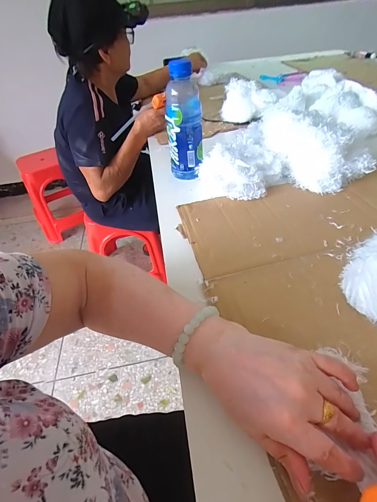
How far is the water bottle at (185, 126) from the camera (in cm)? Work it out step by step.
Endpoints: (180, 58), (188, 180)
True size ~ 23.9 cm
Apparent size = sqrt((188 - 180)**2 + (180 - 58)**2) = 122 px
Focal length ~ 260 px
Distance from the camera = focal length * true size / apparent size = 260 * 23.9 / 122 = 50.9 cm
